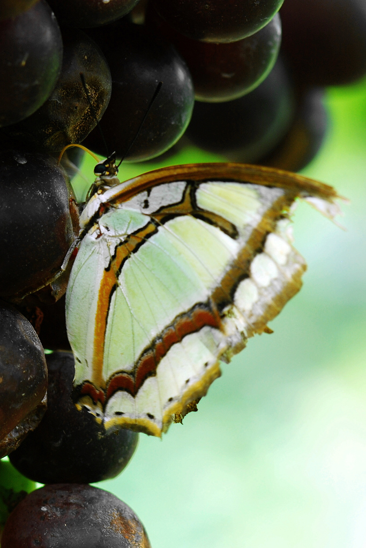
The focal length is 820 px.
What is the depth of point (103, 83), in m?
0.125
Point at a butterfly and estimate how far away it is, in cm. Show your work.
Position in the image: (178, 281)
Endpoints: (86, 406), (263, 167)
Size in pixels = sqrt((263 - 86)**2 + (406 - 167)**2) = 297 px
Actual size ~ 4.7 cm
Depth = focal length * actual size / size in pixels = 820 * 4.7 / 297 = 13.0 cm
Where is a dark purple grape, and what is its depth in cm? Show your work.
Position in the image: (138, 92)
Endpoints: (139, 25), (143, 159)
Size in pixels = sqrt((143 - 139)**2 + (159 - 25)**2) = 134 px
Actual size ~ 2.2 cm
Depth = focal length * actual size / size in pixels = 820 * 2.2 / 134 = 13.5 cm
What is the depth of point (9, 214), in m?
0.115
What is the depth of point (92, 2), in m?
0.116
